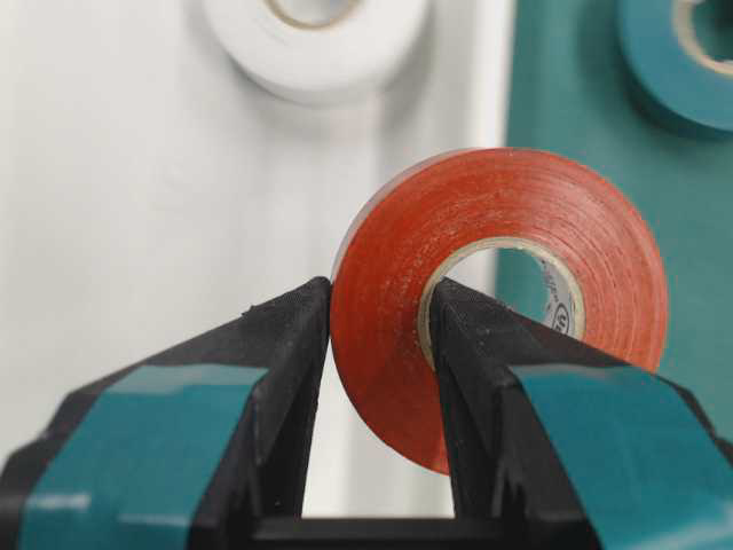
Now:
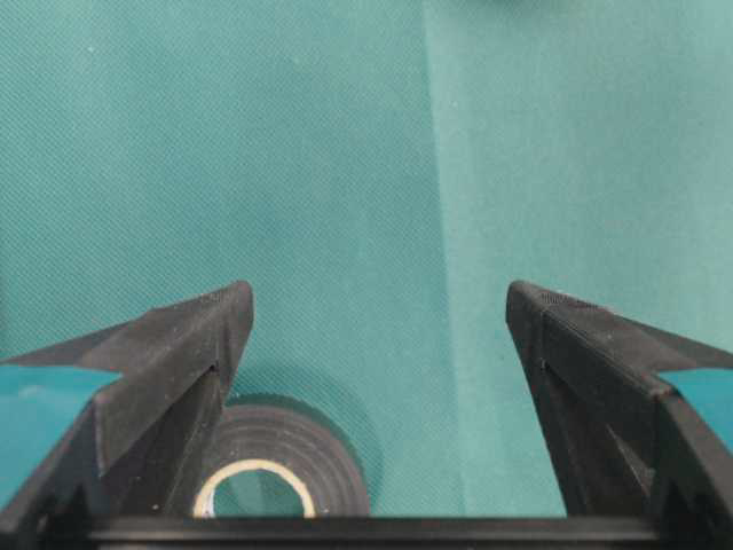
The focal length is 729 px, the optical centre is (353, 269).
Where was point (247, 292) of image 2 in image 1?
moved
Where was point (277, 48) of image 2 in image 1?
out of view
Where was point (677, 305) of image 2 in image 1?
out of view
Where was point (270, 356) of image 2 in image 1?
out of view
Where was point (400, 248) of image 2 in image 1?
out of view
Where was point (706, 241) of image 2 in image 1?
out of view
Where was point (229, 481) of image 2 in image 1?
out of view
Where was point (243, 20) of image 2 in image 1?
out of view
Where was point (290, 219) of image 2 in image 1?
out of view
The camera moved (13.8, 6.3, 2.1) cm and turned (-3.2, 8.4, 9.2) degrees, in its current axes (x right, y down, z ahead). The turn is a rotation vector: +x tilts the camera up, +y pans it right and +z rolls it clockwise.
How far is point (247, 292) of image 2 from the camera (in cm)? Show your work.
Same point in image 1: it moved, so can't triangulate
Estimated depth ≈ 16.3 cm
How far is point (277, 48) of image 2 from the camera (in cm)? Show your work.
Same point in image 1: out of view, so can't triangulate
Estimated depth ≈ 24.0 cm
